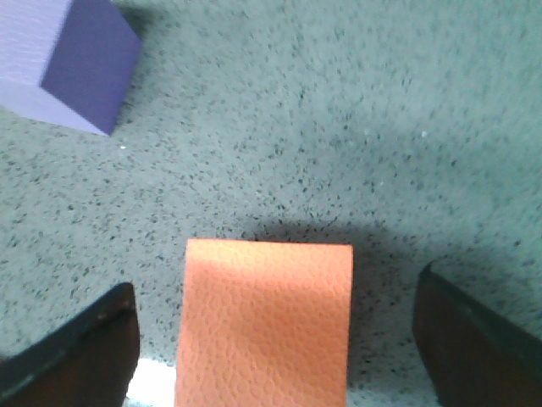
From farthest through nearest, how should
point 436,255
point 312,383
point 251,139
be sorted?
point 251,139 → point 436,255 → point 312,383

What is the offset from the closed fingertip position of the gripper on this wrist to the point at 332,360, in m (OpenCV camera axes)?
(0.018, 0.022, 0.020)

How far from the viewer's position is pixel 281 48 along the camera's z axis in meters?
0.232

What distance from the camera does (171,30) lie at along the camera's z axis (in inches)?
9.52

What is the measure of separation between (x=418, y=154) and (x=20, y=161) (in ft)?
0.711

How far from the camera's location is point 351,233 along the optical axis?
0.671 ft

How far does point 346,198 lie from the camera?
20.9 cm

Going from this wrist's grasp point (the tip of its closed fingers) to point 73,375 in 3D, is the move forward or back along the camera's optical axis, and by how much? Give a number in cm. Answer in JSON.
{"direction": "back", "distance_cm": 3.6}

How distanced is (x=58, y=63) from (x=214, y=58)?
0.084 metres

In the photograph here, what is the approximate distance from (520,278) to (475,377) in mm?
127

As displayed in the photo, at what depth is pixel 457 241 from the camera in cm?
19.7

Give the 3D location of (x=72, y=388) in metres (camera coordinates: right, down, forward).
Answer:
(-0.037, 0.037, 0.080)

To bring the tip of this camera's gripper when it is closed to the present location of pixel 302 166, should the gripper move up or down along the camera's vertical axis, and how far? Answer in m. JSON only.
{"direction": "up", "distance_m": 0.046}

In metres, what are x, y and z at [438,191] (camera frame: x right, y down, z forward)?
(0.082, -0.001, 0.203)

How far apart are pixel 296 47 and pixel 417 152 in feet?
0.285

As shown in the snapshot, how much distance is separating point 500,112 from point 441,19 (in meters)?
0.058

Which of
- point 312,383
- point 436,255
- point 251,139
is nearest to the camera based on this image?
point 312,383

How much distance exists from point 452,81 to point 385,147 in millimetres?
48

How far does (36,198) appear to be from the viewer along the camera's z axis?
23.2 cm

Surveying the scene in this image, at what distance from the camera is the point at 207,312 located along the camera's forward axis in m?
0.145

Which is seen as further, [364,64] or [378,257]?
[364,64]

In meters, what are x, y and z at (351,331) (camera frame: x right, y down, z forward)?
(0.038, 0.064, 0.194)

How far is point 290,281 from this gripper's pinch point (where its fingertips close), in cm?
2.7

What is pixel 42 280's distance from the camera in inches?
8.68

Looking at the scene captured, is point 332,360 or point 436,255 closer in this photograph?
point 332,360

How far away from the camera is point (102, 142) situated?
233mm

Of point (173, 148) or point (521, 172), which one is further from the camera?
point (173, 148)
